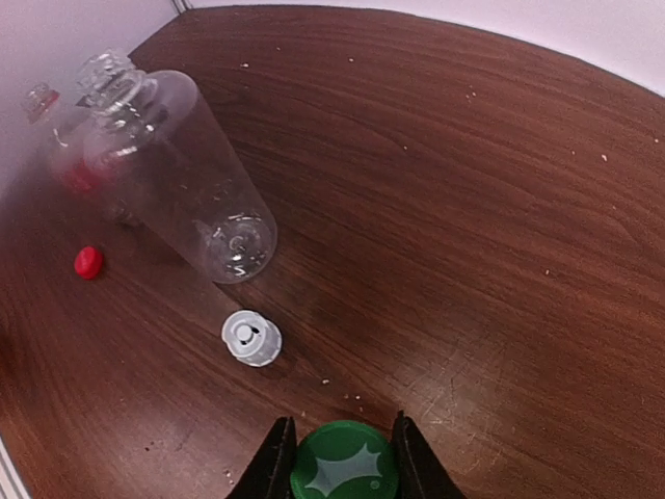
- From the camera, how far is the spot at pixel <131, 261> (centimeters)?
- 28.0 centimeters
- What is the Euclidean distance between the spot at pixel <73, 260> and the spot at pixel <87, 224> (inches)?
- 1.7 inches
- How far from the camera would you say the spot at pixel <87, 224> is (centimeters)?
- 31.9 centimeters
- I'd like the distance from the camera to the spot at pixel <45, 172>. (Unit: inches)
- 15.9 inches
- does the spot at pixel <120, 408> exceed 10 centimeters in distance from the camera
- yes
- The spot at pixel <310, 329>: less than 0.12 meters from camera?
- no
